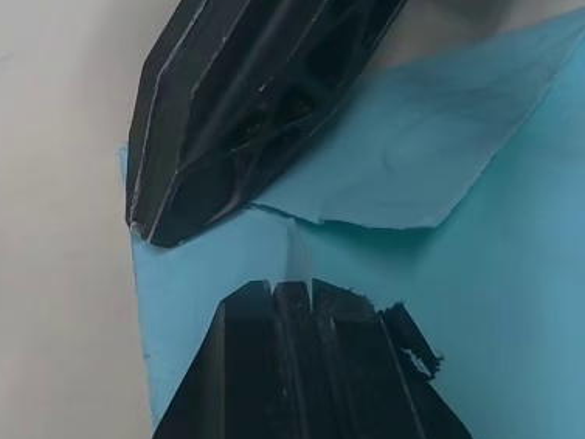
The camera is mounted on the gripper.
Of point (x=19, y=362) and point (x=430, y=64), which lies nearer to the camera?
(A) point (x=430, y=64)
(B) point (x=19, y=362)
(B) point (x=19, y=362)
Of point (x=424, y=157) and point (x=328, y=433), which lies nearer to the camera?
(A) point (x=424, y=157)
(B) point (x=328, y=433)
(B) point (x=328, y=433)
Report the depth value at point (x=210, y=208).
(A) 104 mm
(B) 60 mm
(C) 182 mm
(A) 104 mm
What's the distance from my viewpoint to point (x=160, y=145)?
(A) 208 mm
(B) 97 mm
(B) 97 mm
